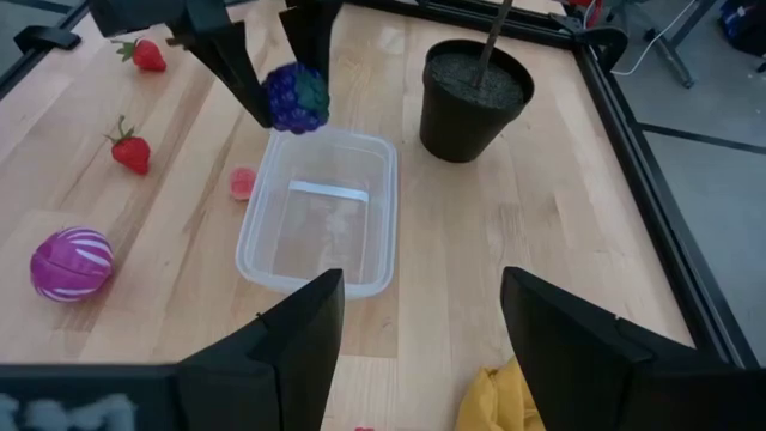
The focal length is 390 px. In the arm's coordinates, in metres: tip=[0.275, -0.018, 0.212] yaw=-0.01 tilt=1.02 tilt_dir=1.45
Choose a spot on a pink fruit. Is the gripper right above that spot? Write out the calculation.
Pink fruit: pixel (70, 265)
Going straight down, the gripper lands at: (346, 423)
Error right in the picture: about -0.206 m
Error up in the picture: about 0.086 m
Picture right, in the arm's axes = (cos(yaw), sin(yaw)) = (cos(-0.01), sin(-0.01)) = (1.000, -0.010)
Picture up, in the arm's axes = (-sin(yaw), cos(yaw)) = (0.010, 1.000)
Move = error right * picture right + error up * picture up = -0.206 * (1.000, -0.010) + 0.086 * (0.010, 1.000) = (-0.205, 0.088) m
New position = tip + move = (0.275, -0.018) + (-0.205, 0.088) = (0.070, 0.070) m
Length of the move = sqrt((-0.205)^2 + 0.088^2) = 0.223 m
Lined up (within 0.02 m)? 0.223 >= 0.02, so no
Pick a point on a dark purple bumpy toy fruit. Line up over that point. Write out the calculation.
Dark purple bumpy toy fruit: pixel (296, 85)
Going straight down, the gripper lands at: (346, 423)
Error right in the picture: about -0.060 m
Error up in the picture: about 0.179 m
Picture right, in the arm's axes = (cos(yaw), sin(yaw)) = (cos(-0.01), sin(-0.01)) = (1.000, -0.010)
Picture up, in the arm's axes = (-sin(yaw), cos(yaw)) = (0.010, 1.000)
Move = error right * picture right + error up * picture up = -0.060 * (1.000, -0.010) + 0.179 * (0.010, 1.000) = (-0.058, 0.180) m
New position = tip + move = (0.275, -0.018) + (-0.058, 0.180) = (0.217, 0.162) m
Length of the move = sqrt((-0.058)^2 + 0.180^2) = 0.189 m
Already lined up (within 0.02 m)? 0.189 >= 0.02, so no
